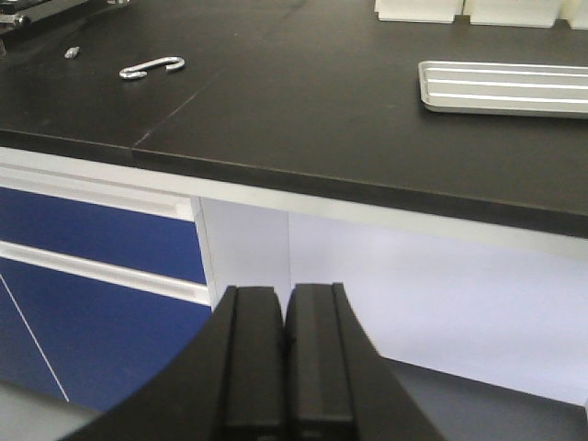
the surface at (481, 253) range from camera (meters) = 0.972
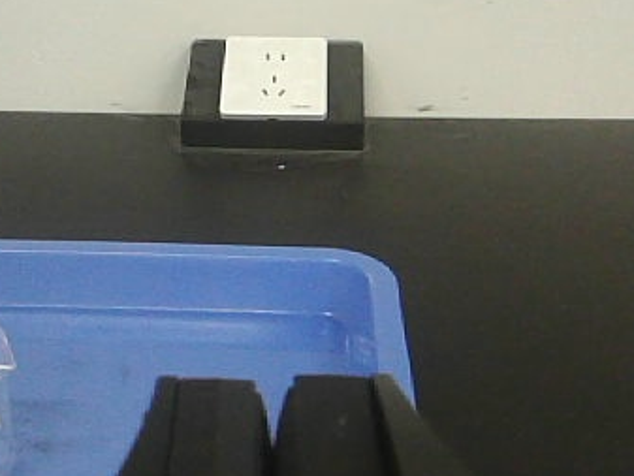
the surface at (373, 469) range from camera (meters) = 0.099
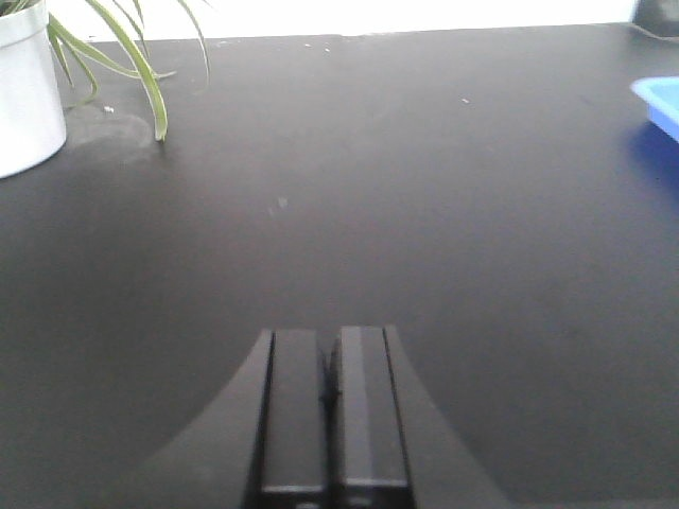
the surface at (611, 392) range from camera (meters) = 0.260
